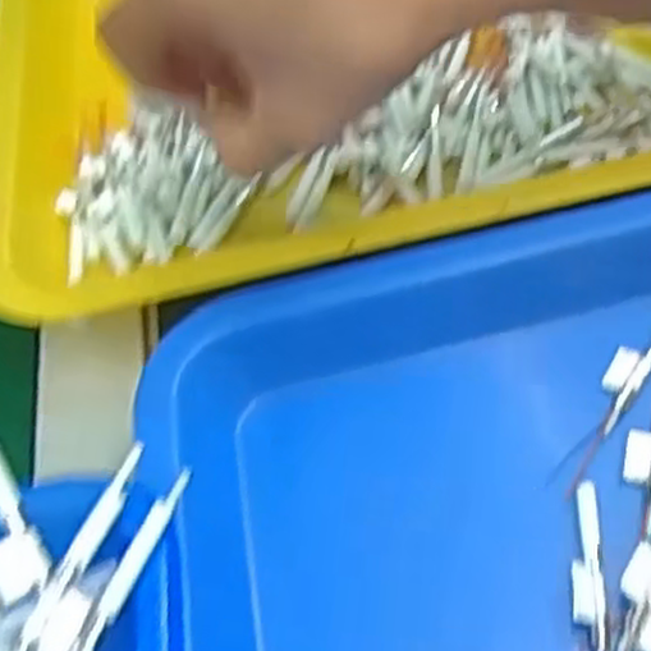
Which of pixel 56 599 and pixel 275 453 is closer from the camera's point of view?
pixel 56 599

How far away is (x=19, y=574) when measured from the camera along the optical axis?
0.895 feet

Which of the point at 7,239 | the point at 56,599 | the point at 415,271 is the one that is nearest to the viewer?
the point at 56,599

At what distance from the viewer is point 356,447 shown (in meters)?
0.32

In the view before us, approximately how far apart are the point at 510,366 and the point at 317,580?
0.09 metres

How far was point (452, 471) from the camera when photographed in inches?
12.64

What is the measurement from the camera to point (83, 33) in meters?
0.46

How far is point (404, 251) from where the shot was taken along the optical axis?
1.036 ft

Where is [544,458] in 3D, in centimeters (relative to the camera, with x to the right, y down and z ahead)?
(7.5, 4.5, 31.8)

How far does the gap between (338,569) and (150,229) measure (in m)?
0.14

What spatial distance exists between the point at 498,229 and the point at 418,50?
0.07 m

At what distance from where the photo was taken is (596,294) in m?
0.32

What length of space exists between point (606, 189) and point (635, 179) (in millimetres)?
11

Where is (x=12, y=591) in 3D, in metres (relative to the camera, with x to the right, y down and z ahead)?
(-0.081, 0.069, 0.272)

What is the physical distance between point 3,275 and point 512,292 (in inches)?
6.81

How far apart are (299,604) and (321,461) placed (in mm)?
45

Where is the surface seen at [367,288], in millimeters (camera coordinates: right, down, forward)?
(14, -12, 310)

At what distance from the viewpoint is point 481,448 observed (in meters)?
0.32

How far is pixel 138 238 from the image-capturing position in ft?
1.17

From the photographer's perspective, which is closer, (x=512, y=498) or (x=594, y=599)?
(x=594, y=599)

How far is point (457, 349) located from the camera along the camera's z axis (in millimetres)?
320

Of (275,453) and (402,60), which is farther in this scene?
(275,453)

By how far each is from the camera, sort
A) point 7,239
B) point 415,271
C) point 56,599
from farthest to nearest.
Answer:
1. point 7,239
2. point 415,271
3. point 56,599
